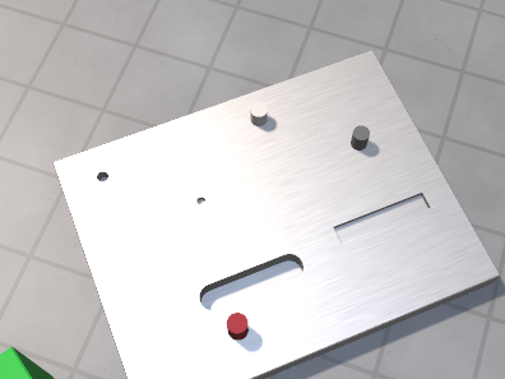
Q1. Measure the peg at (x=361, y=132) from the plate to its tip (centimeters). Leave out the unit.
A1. 1.2

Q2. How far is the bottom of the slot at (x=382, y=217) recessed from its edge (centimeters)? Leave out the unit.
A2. 0.3

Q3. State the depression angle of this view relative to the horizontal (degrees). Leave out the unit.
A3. 64

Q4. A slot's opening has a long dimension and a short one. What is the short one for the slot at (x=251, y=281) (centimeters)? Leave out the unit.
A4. 1.5

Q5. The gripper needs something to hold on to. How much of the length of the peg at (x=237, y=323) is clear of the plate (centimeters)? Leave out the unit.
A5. 1.4

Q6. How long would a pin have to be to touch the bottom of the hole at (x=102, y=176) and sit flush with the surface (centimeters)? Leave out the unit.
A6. 0.7

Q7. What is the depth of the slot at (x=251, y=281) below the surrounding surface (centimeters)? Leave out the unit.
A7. 1.1

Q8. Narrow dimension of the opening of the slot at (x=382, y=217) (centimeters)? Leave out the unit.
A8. 1.0

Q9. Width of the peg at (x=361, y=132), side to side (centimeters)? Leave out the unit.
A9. 0.9

